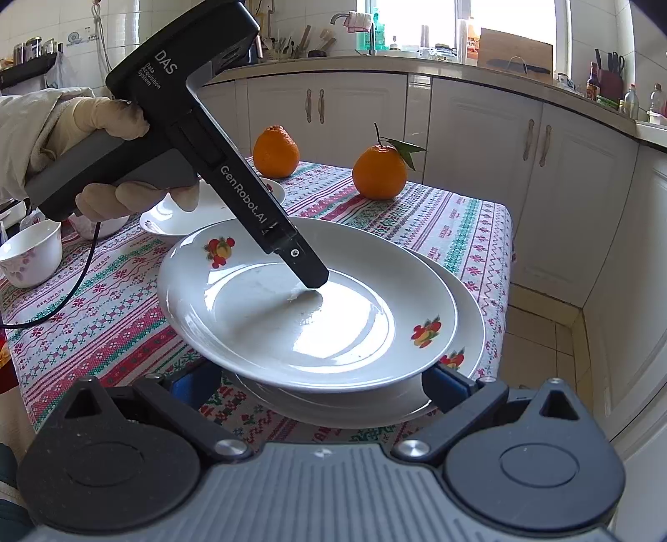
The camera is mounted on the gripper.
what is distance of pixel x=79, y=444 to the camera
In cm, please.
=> about 4.5 centimeters
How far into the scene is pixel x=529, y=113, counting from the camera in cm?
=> about 70.1 centimeters
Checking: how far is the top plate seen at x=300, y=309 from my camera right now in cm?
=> about 17.0 centimeters
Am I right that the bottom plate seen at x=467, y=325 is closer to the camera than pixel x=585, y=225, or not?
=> yes
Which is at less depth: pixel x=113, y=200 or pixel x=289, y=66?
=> pixel x=113, y=200
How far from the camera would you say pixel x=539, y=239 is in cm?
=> about 89.3 centimeters
